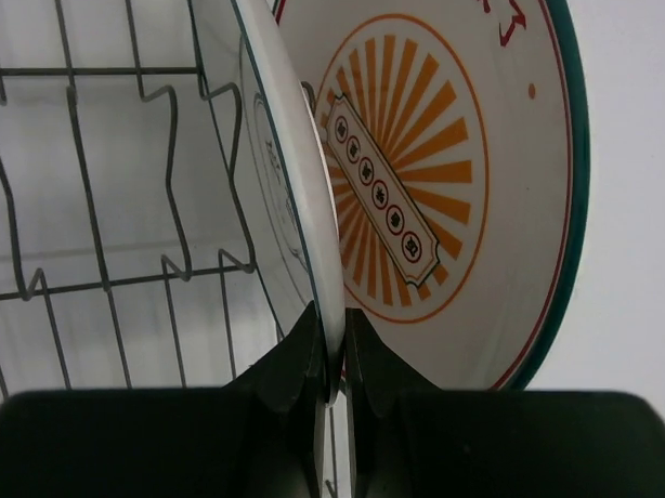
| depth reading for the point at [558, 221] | 95 millimetres. |
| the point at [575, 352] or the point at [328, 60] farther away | The point at [575, 352]. |
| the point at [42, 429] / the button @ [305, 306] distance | No button visible. |
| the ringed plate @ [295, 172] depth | 100 millimetres. |
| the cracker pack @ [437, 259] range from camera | Not in the image. |
